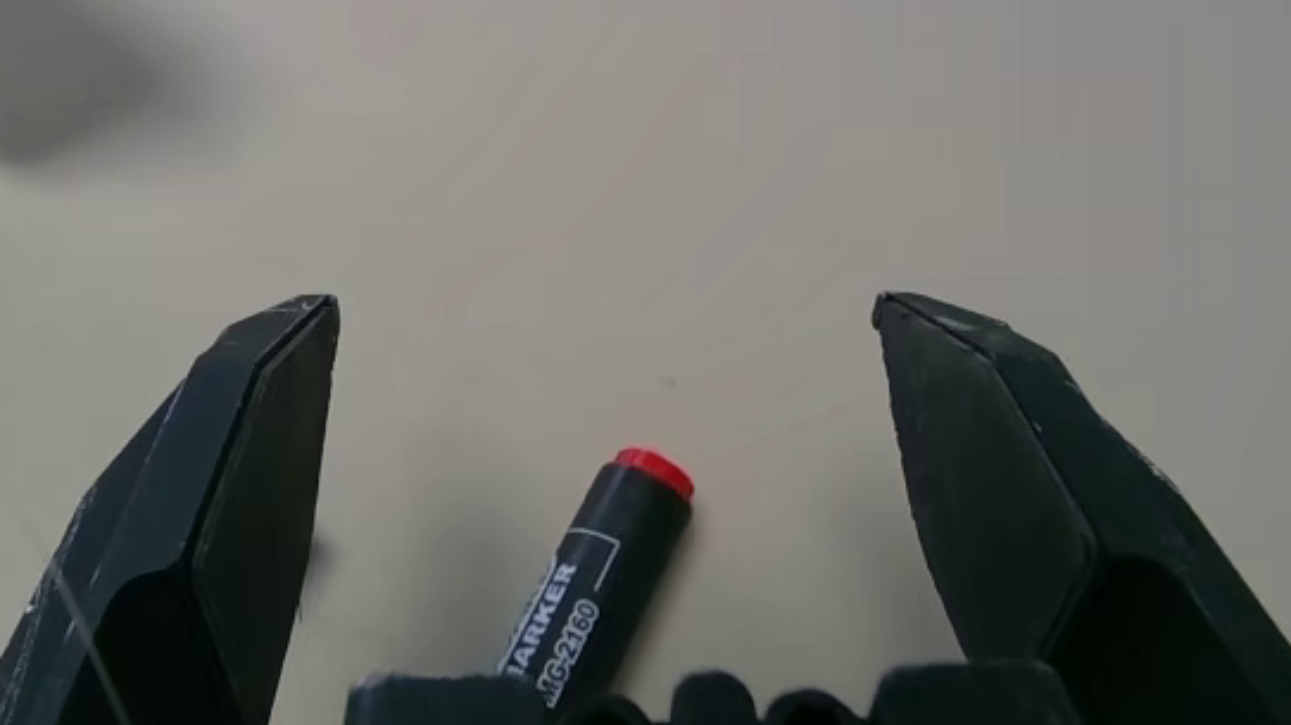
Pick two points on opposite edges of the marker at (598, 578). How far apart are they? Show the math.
Actual size: about 1.8 cm
Edge pixels: (554, 556), (648, 603)
Size in pixels = sqrt((648 - 554)^2 + (603 - 556)^2) = 105 px
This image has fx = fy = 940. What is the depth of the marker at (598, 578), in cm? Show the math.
Depth = focal length * actual size / size in pixels = 940 * 1.8 / 105 = 16.1 cm
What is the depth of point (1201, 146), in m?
0.25
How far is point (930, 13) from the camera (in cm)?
26.5
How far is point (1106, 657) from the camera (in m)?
0.08
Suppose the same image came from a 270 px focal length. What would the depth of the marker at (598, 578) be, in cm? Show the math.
Depth = focal length * actual size / size in pixels = 270 * 1.8 / 105 = 4.6 cm
